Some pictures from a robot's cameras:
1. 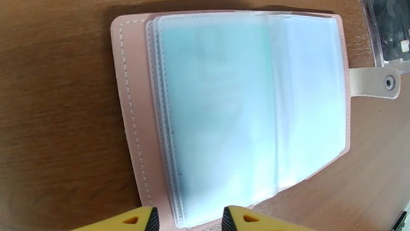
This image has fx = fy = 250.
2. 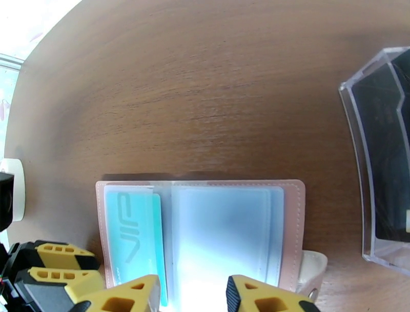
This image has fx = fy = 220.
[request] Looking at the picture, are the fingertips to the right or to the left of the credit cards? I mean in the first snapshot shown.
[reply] left
